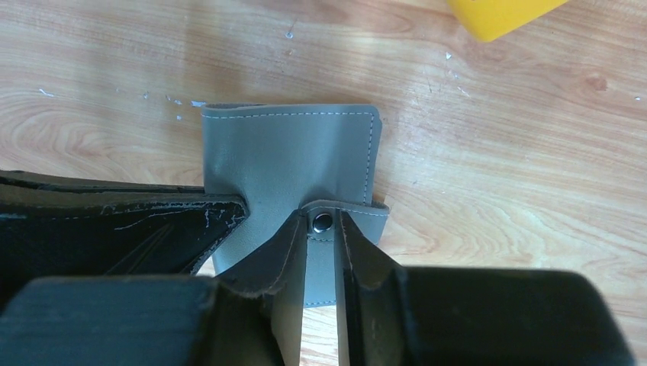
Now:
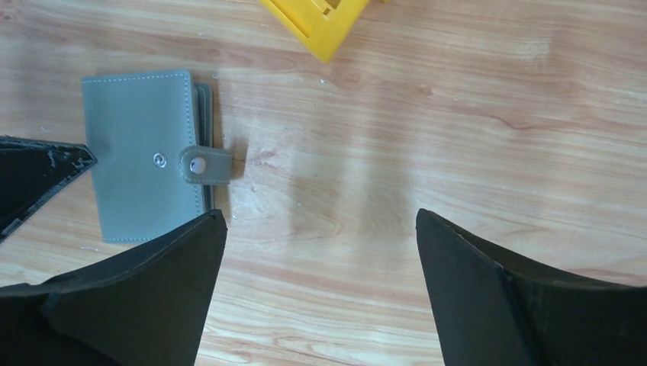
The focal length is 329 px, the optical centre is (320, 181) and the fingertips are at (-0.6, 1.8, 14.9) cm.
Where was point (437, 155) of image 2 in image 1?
[584, 172]
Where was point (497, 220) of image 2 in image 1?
[636, 255]
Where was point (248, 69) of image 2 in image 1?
[340, 29]
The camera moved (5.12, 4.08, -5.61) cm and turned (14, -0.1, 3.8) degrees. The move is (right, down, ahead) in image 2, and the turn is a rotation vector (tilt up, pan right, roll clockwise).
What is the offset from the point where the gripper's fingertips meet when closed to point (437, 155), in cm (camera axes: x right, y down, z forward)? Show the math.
In image 1: (584, 172)
Lens distortion: small
Corrected for the turn = (584, 172) rotated by (-14, 0.1, -3.8) degrees = (591, 235)
Disparity in x = 591 - 437 = 154 px
Pixels from centre = 591 - 320 = 271 px
Depth = (focal length × move right - pixels from centre × move ahead) / disparity = (329 × 5.12 - 271 × (-5.61)) / 154 = (1684.48 - (-1520.31)) / 154 = 3204.79 / 154 = 20.8 cm
Right of the camera = (x - centre x) × depth / focal length = (437 - 320) × 20.8 / 329 = 7.4 cm
Down from the camera = (y - centre y) × depth / focal length = (155 - 181) × 20.8 / 329 = -1.6 cm
From the fingertips = (right, down, depth) - fingertips = (7.4, -1.6, 20.8) - (-0.6, 1.8, 14.9) = (8.0, -3.4, 5.9) cm
Would closing now pinch that exact spot? no
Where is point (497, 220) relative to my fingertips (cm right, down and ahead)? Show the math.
In image 1: (636, 255)
Lens distortion: small
Corrected for the turn = (636, 255) rotated by (-14, 0.1, -3.8) degrees = (671, 322)
Disparity in x = 671 - 497 = 174 px
Pixels from centre = 671 - 320 = 351 px
Depth = (focal length × move right - pixels from centre × move ahead) / disparity = (329 × 5.12 - 351 × (-5.61)) / 174 = (1684.48 - (-1969.11)) / 174 = 3653.59 / 174 = 21.0 cm
Right of the camera ≈ 11.5 cm
Down from the camera ≈ 2.6 cm
From the fingertips = (right, down, depth) - fingertips = (11.5, 2.6, 21.0) - (-0.6, 1.8, 14.9) = (12.1, 0.8, 6.1) cm
Would closing now pinch that exact spot? no
